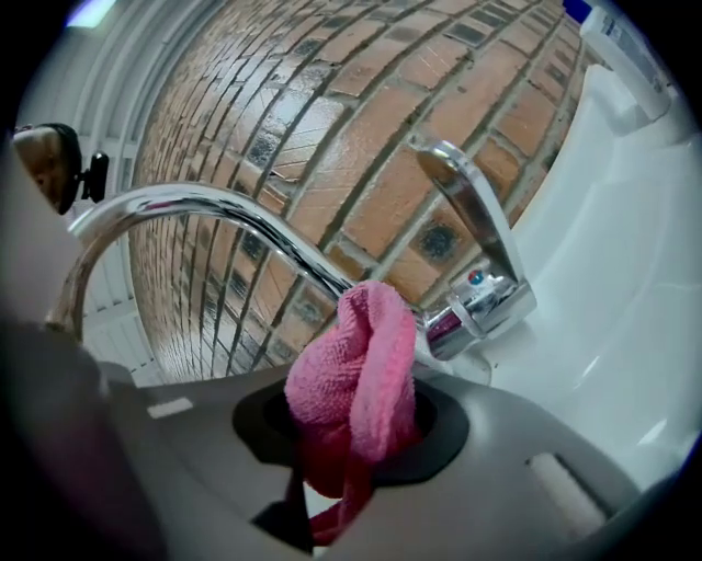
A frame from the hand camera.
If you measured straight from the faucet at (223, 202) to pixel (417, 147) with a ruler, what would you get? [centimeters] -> About 16.7 centimeters
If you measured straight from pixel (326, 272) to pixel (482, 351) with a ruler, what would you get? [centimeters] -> About 12.5 centimeters
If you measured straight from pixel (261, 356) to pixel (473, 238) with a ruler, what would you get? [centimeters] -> About 36.1 centimeters
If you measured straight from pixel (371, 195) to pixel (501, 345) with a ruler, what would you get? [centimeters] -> About 17.1 centimeters
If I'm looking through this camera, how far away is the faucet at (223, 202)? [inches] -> About 3.5 inches
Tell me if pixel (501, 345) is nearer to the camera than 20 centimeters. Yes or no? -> Yes
